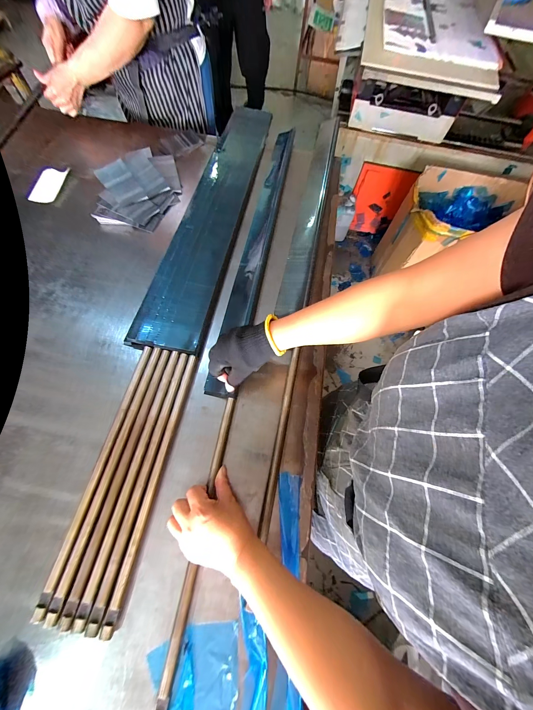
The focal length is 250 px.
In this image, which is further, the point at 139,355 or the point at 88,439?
the point at 139,355

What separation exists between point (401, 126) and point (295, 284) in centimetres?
132.3

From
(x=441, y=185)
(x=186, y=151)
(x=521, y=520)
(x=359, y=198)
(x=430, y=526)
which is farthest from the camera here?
(x=359, y=198)

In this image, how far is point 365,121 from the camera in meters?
1.213

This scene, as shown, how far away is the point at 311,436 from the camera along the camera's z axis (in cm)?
43.8

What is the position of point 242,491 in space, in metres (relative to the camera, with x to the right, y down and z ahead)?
(-0.038, 0.219, 0.399)

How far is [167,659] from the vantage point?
0.306 meters

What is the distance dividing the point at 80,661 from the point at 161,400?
33.1 cm

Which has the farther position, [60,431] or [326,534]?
[326,534]

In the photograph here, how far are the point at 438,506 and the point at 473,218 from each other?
159.4cm

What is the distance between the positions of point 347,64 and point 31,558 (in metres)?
2.619

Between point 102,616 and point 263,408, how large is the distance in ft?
1.125

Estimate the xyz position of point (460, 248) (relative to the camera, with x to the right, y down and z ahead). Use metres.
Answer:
(0.191, -0.105, 0.246)

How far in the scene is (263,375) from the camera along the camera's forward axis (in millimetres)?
480

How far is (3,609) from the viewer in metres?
0.334

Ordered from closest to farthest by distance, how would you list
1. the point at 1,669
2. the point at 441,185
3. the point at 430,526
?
the point at 430,526
the point at 1,669
the point at 441,185

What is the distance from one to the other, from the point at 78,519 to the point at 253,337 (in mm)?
365

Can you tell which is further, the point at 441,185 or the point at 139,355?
the point at 441,185

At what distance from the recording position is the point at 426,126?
3.975 ft

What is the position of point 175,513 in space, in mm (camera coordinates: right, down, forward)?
(-124, 217, 342)

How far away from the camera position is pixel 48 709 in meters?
0.298

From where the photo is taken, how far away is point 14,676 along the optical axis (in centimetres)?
31.1

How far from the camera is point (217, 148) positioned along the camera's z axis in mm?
780
